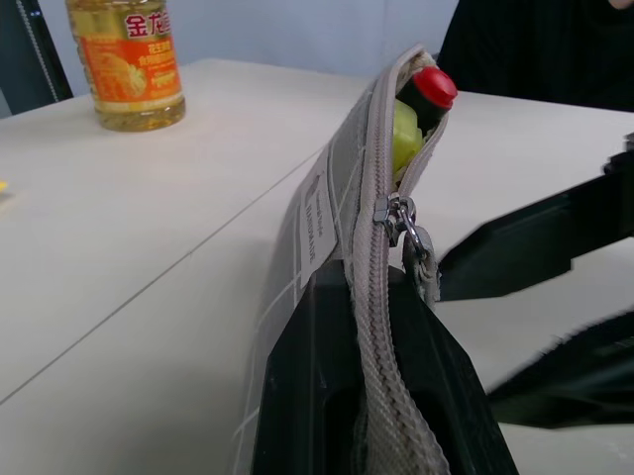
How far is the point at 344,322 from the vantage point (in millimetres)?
66

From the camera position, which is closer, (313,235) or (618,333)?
(618,333)

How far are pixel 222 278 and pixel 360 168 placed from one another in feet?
0.541

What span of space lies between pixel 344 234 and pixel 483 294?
0.244 feet

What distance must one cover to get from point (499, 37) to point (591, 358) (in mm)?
767

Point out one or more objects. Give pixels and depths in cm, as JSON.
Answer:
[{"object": "red marker", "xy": [432, 91], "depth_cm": 12.9}, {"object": "grid pouch", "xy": [333, 182], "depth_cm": 12.1}]

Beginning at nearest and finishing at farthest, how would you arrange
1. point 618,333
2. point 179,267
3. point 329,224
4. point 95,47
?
1. point 618,333
2. point 329,224
3. point 179,267
4. point 95,47

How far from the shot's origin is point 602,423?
0.089 m

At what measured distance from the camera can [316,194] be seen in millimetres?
135

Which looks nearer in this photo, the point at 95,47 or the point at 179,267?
the point at 179,267

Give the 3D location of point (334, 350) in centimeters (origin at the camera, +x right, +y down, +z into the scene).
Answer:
(0.3, 1.7, 6.2)

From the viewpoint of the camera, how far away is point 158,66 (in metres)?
0.440

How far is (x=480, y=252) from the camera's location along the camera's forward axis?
13.2 centimetres

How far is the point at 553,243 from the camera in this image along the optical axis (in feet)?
0.451

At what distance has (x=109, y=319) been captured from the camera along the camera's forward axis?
21.4cm

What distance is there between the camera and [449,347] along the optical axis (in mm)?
63

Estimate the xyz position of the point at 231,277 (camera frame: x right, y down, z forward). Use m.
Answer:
(-0.053, 0.023, 0.243)

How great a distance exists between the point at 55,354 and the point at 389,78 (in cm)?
20.2
